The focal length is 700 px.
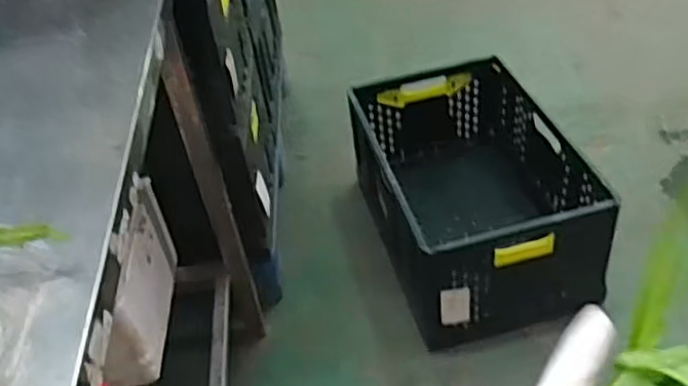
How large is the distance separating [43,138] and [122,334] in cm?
45.7

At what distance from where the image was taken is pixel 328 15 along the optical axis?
2.687 metres

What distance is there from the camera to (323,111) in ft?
6.910

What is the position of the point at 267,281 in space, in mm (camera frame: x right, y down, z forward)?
(-163, 189, 1483)

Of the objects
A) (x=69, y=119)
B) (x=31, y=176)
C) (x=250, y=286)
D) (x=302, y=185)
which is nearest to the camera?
(x=31, y=176)

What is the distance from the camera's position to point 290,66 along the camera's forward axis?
235.1 centimetres

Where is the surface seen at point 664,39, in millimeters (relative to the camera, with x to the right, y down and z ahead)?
(1015, -486, 2200)

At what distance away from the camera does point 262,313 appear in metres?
1.487

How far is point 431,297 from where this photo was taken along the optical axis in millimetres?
1347

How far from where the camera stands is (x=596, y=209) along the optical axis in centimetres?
131.2

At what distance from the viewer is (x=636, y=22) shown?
2269mm

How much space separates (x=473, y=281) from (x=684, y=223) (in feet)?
1.837

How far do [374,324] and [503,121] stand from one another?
65.6 centimetres

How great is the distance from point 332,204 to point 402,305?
399mm

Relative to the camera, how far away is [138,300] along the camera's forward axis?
3.745ft

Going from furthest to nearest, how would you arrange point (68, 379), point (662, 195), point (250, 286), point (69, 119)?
point (662, 195), point (250, 286), point (69, 119), point (68, 379)

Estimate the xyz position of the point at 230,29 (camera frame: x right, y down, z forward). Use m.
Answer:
(-0.218, -0.315, 1.337)

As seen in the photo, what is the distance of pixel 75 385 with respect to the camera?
486mm

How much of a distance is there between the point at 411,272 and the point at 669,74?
1194 mm

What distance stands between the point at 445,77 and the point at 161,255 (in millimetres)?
863

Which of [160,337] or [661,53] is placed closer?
[160,337]

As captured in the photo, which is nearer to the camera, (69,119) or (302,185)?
(69,119)

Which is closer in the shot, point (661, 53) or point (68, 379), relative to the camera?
point (68, 379)
